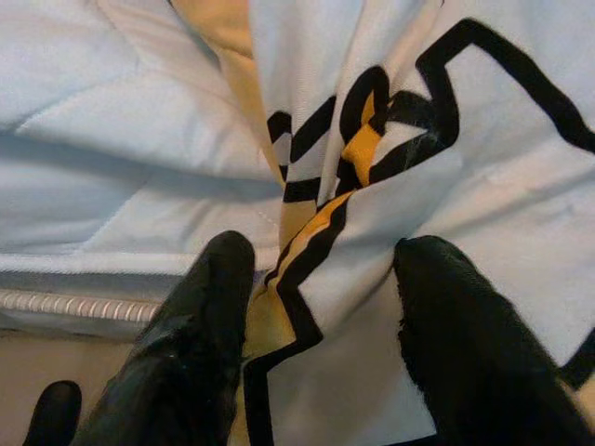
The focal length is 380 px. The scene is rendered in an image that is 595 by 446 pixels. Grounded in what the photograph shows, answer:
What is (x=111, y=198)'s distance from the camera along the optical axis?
0.520 feet

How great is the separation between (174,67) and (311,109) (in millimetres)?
79

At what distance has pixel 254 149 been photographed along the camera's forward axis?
0.146 m

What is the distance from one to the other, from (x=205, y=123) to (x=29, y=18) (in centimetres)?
8.3

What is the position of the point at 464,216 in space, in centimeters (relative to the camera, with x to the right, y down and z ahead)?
(4.4, -0.1, 10.0)

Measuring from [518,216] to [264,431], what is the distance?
0.093m

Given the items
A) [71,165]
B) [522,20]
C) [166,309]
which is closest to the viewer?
[166,309]

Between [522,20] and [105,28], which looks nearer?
[522,20]

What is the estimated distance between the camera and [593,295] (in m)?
0.097

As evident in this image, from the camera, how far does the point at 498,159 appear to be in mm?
97

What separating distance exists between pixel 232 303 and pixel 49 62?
0.128m

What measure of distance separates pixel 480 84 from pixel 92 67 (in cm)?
13.8

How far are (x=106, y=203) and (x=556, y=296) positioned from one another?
16.5 cm

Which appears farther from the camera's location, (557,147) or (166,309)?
(557,147)

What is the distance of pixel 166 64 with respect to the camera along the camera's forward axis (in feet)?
0.482

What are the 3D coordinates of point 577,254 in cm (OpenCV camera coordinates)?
(7.5, 0.9, 9.9)

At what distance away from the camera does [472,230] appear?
10.2cm

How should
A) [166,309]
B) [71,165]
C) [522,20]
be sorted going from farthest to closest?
1. [71,165]
2. [522,20]
3. [166,309]

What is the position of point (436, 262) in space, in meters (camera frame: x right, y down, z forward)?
(0.032, 0.010, 0.087)

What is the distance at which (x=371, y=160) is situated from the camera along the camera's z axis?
90 millimetres

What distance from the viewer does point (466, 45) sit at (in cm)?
8.7

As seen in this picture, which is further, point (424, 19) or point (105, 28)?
point (105, 28)

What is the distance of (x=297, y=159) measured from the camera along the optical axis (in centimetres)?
10.4
